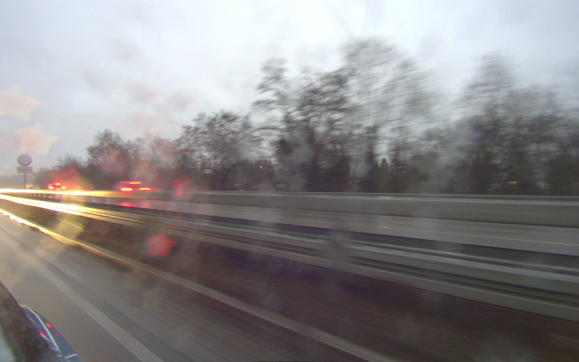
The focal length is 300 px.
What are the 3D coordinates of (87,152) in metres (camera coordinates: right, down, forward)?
(-39.54, -5.38, 60.26)

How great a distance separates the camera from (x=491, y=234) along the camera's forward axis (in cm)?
271

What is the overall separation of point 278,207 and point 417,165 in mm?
18214

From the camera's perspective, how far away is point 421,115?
20.6 meters

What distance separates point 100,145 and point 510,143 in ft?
218

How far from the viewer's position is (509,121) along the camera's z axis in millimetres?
15805

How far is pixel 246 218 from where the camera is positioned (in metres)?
11.9

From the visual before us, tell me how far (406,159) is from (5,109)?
26210 millimetres

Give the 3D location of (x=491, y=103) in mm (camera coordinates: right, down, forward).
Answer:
(12715, -4552, 18474)

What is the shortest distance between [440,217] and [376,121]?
19.7 metres

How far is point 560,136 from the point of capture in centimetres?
1425

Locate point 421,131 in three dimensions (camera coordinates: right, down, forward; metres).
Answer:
(8.37, -2.90, 18.43)

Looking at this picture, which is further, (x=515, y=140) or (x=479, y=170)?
(x=479, y=170)

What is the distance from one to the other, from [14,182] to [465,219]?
2512 cm

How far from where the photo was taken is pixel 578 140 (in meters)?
13.9

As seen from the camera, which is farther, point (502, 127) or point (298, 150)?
point (298, 150)

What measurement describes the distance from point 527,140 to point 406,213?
16517 millimetres

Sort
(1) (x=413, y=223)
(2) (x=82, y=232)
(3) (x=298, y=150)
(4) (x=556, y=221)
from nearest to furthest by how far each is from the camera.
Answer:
1. (4) (x=556, y=221)
2. (1) (x=413, y=223)
3. (2) (x=82, y=232)
4. (3) (x=298, y=150)

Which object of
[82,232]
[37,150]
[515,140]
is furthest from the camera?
[37,150]

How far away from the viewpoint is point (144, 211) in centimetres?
827

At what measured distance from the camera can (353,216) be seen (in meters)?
3.55

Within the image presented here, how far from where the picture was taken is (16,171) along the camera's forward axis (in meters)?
19.2

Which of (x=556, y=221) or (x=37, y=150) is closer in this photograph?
(x=556, y=221)
